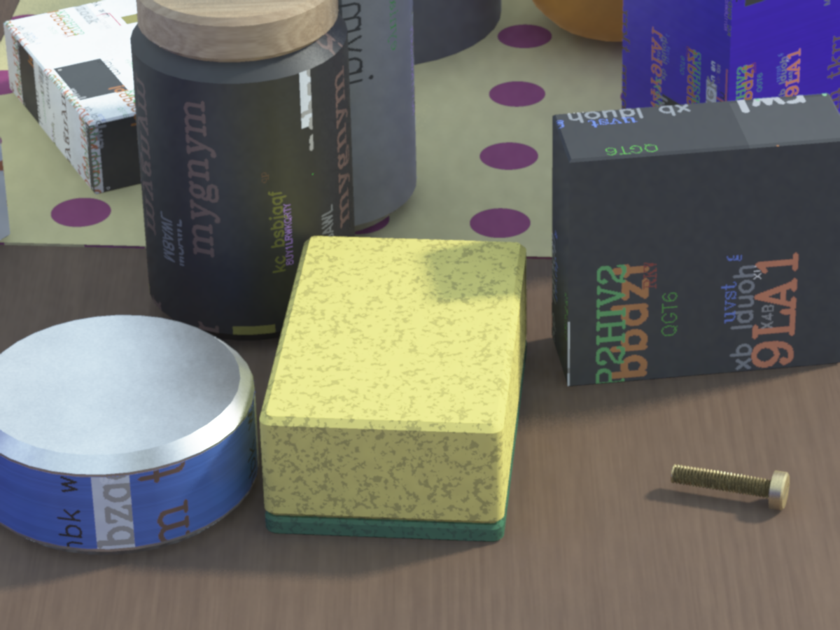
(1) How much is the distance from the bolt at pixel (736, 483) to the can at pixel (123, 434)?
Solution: 18 cm
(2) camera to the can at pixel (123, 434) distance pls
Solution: 88 cm
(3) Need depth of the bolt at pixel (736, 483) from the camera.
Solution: 90 cm
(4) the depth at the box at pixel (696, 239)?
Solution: 94 cm
